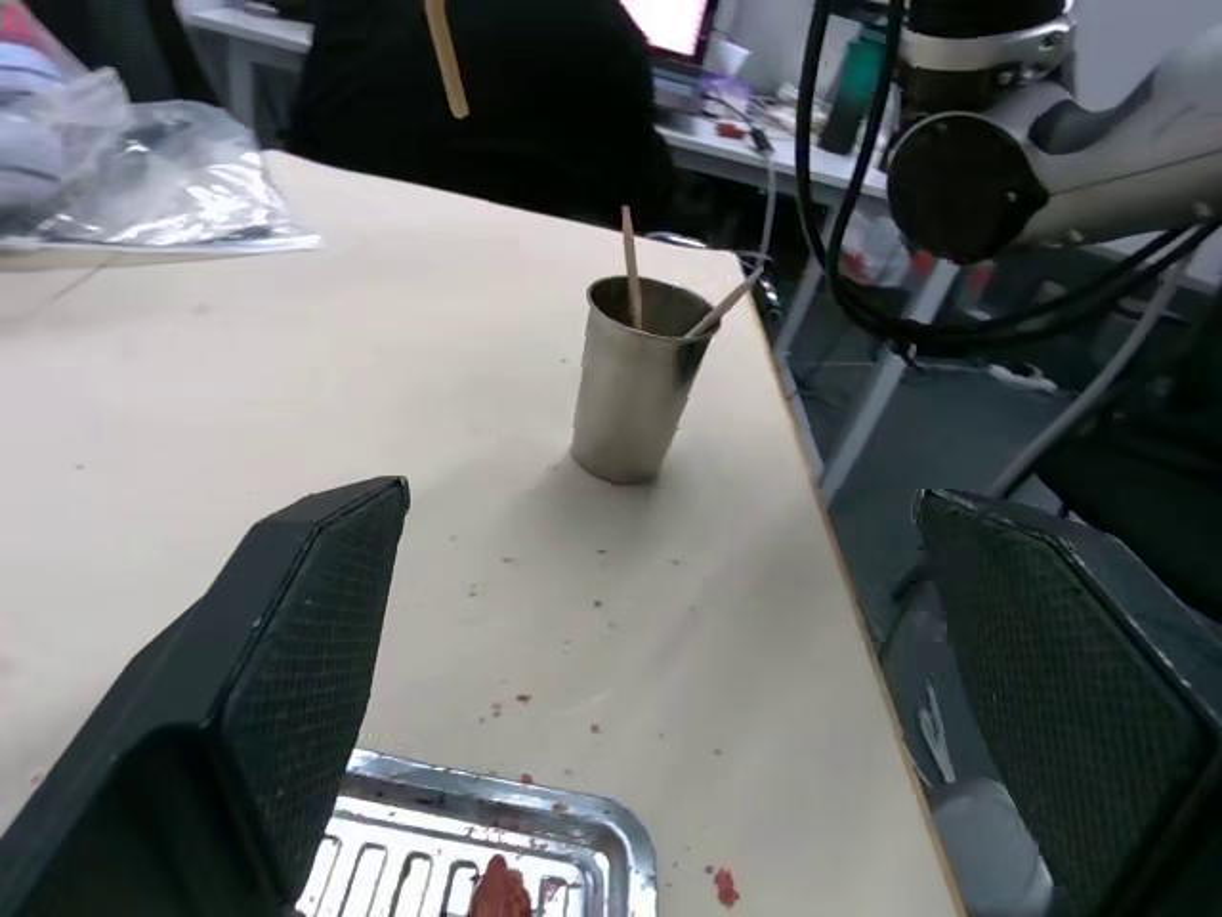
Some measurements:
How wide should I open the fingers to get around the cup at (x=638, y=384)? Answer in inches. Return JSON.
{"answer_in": 1.9}
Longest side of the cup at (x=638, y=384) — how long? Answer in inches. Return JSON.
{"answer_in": 3.8}
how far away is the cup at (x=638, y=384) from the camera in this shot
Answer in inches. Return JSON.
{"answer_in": 13.1}
